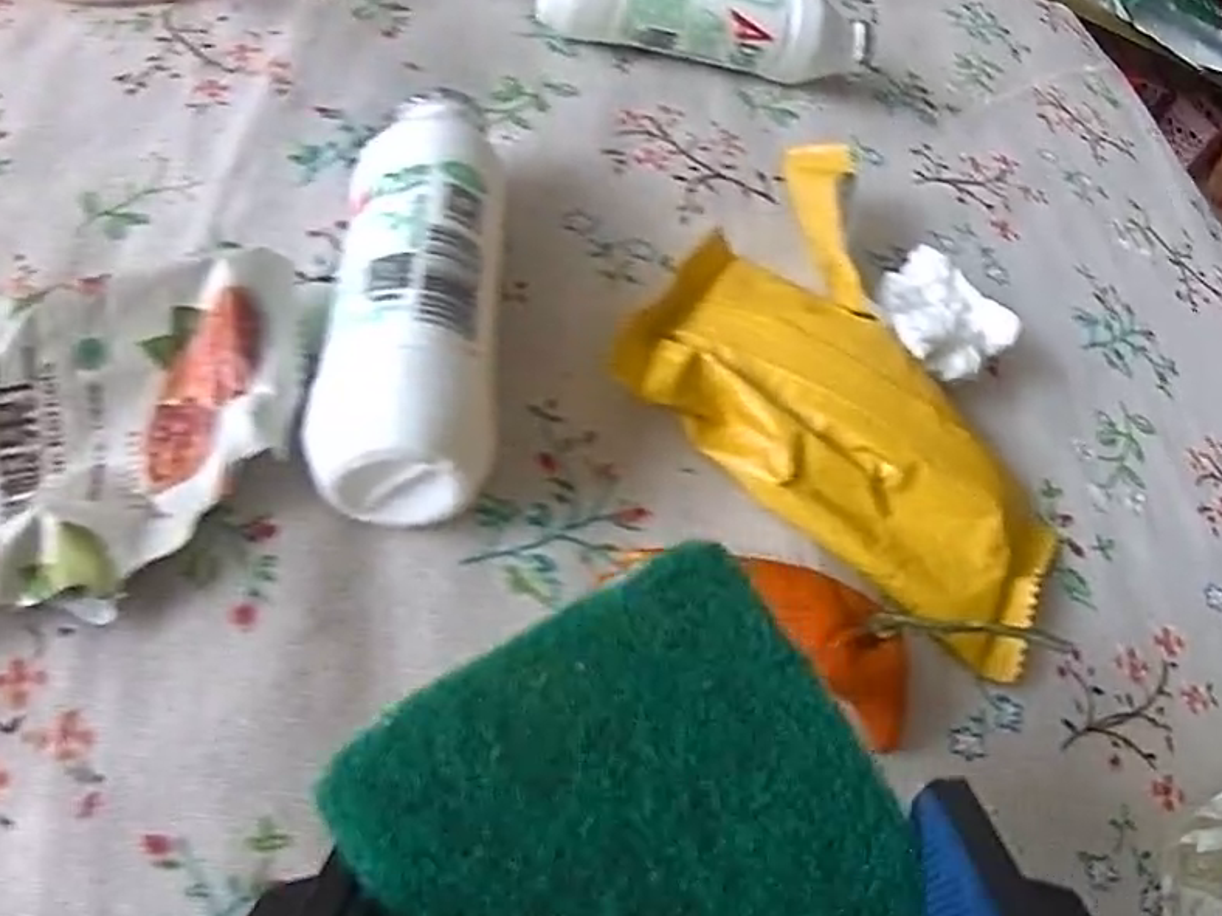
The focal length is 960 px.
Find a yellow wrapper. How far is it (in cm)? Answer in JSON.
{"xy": [825, 420], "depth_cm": 22.3}
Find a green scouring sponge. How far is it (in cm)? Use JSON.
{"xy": [627, 840], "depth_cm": 9.8}
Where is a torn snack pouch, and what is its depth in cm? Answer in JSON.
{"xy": [67, 427], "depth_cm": 16.8}
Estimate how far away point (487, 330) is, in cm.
19.2
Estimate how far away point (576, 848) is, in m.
0.10
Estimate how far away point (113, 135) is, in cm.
21.7
